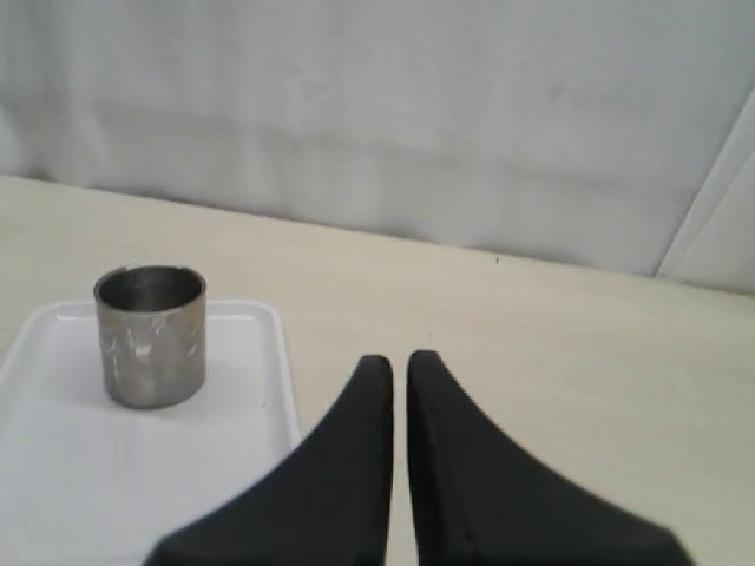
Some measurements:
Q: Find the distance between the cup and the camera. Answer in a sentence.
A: That's 38.7 centimeters.
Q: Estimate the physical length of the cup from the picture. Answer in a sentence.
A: It comes to about 10.4 centimeters.
